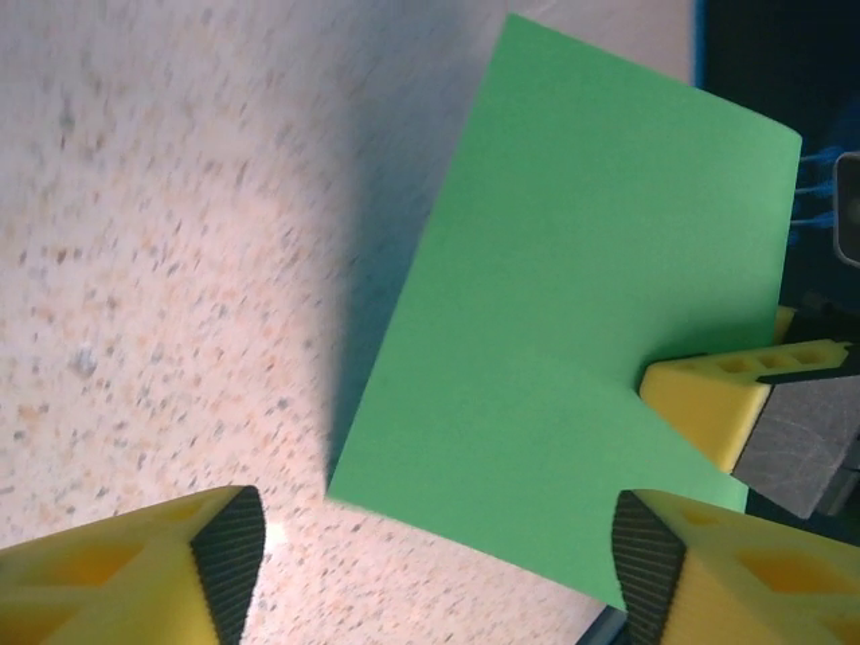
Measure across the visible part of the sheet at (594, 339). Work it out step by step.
True size ≈ 18.5 cm
Edges: (510, 560), (691, 89)
Size in pixels = √((691 − 510)² + (560 − 89)²) = 505 px
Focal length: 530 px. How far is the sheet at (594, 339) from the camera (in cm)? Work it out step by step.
Depth = focal length × true size ÷ size in pixels = 530 × 18.5 ÷ 505 = 19.4 cm
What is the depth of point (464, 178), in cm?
18.4
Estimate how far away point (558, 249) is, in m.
0.188
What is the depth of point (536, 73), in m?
0.183
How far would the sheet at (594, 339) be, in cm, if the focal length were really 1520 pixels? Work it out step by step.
Depth = focal length × true size ÷ size in pixels = 1520 × 18.5 ÷ 505 = 55.7 cm
